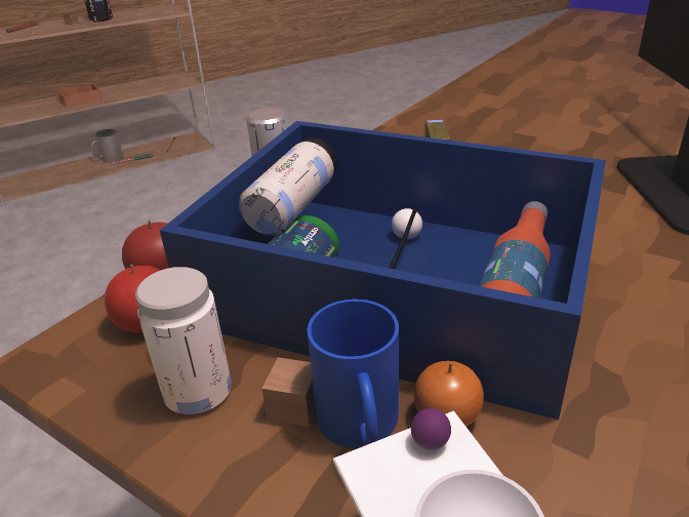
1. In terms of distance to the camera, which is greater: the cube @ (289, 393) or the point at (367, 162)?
The point at (367, 162)
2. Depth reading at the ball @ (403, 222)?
77cm
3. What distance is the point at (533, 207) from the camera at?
72cm
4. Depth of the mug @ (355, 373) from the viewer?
48cm
